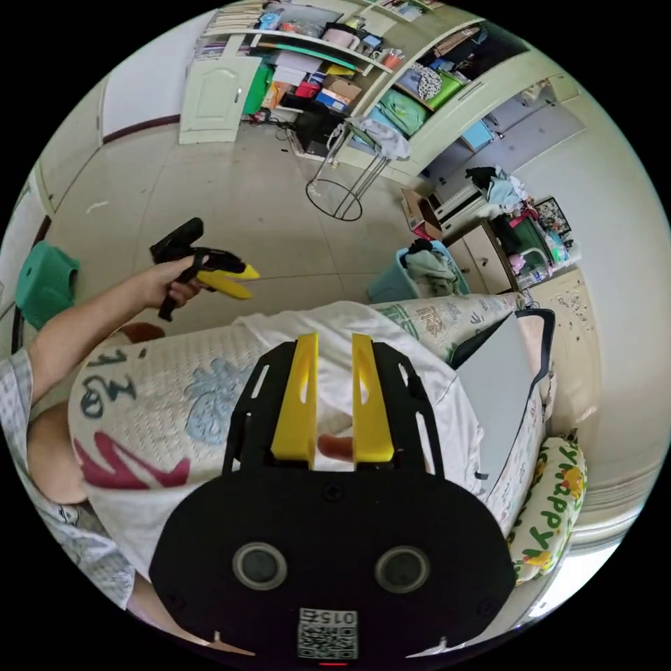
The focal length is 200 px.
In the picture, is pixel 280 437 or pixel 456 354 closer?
pixel 280 437

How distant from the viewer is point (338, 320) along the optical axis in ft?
1.01

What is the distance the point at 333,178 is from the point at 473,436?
67.30 inches

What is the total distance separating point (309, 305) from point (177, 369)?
70.0 cm

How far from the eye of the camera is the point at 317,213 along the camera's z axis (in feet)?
3.38

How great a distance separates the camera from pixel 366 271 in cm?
106.7

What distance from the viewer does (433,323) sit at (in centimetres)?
43.7

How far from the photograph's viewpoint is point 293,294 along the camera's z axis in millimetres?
831

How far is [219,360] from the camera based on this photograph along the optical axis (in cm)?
21.3

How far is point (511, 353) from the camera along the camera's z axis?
2.282 ft

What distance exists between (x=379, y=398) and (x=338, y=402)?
19.3 centimetres

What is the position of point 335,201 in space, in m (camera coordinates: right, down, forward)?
(-0.004, -0.914, 1.137)

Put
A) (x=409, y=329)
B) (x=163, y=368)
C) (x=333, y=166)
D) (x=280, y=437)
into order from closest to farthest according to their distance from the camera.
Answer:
(x=280, y=437) < (x=163, y=368) < (x=409, y=329) < (x=333, y=166)

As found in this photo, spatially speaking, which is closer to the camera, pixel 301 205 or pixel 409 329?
pixel 409 329

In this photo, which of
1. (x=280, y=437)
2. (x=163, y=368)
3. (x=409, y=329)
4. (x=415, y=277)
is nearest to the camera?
(x=280, y=437)

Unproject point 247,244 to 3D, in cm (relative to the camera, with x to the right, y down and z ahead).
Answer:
(-41.0, -43.1, 79.1)

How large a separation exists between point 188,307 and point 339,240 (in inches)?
33.07

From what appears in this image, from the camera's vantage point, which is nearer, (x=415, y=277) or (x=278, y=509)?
(x=278, y=509)

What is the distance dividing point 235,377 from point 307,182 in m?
1.39

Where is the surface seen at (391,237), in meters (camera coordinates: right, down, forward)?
(0.394, -0.723, 1.285)

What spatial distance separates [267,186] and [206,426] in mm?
1277

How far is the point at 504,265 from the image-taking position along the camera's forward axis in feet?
3.49

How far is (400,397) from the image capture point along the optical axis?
77 millimetres
